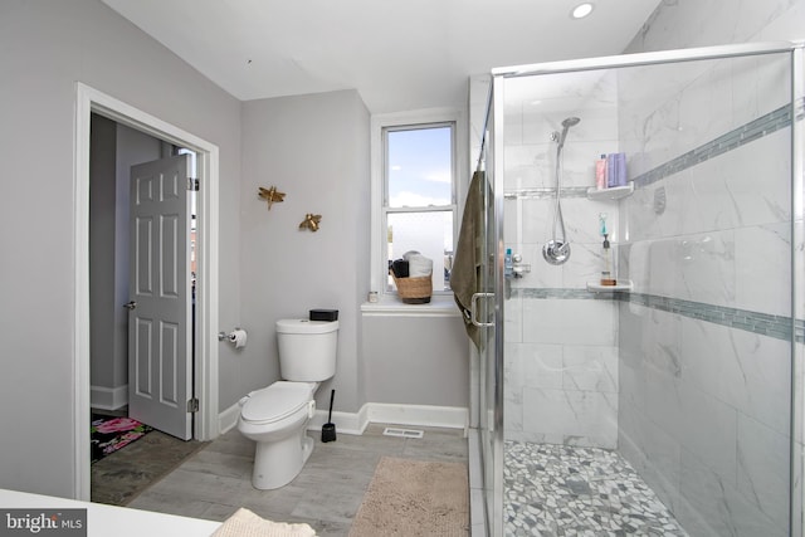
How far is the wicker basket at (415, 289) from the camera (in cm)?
227.3
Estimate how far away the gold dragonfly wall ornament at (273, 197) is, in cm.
225.4
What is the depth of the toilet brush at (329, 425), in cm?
204.2
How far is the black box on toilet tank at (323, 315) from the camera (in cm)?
212.3
